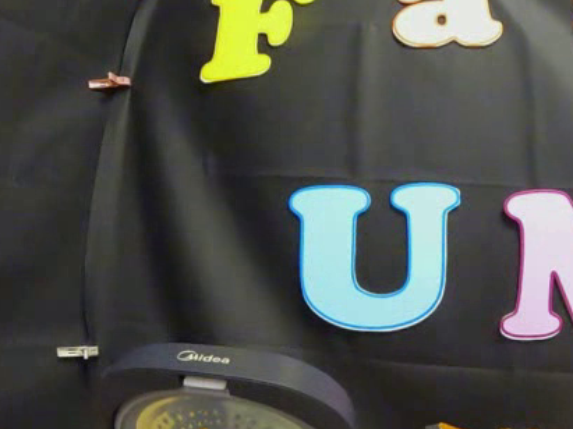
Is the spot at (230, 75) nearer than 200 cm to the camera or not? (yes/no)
yes

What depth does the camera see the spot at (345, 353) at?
roughly 82.3 cm

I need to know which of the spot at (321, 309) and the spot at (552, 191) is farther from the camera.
the spot at (321, 309)

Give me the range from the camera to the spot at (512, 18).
roughly 79.0 cm

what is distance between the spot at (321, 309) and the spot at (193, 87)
roughly 67.8 cm

